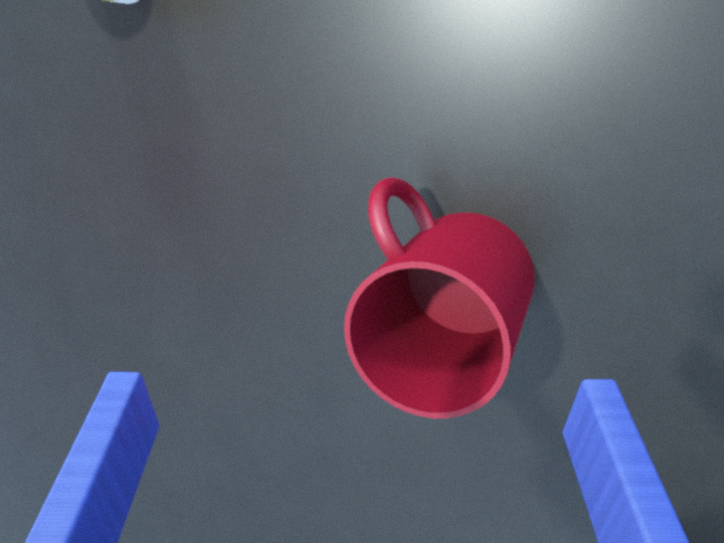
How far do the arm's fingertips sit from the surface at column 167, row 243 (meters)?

0.354m

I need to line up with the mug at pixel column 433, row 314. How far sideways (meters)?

right by 0.045m

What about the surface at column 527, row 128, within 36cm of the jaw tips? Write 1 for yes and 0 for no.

1

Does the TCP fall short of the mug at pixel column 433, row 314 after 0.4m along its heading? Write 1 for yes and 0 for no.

0

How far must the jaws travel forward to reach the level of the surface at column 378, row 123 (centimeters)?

24.5cm

